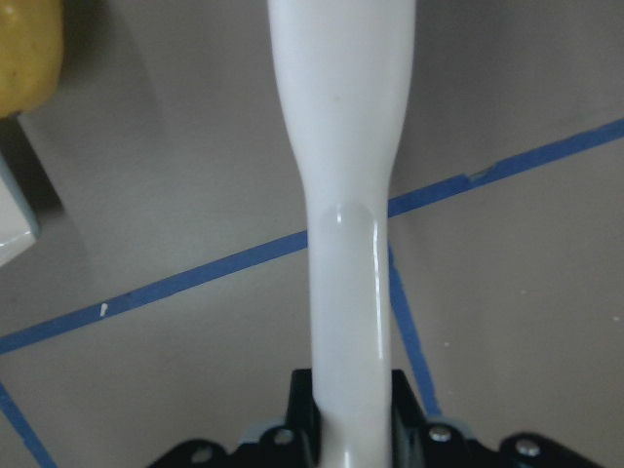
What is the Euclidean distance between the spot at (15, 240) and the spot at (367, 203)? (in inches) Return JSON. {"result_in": 8.0}
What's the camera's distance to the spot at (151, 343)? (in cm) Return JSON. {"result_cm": 25.9}
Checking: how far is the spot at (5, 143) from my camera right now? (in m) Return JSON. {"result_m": 0.222}
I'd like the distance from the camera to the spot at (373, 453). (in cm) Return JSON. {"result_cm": 12.9}
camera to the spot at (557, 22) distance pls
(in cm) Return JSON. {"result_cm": 21.9}
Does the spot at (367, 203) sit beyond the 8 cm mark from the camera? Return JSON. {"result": true}
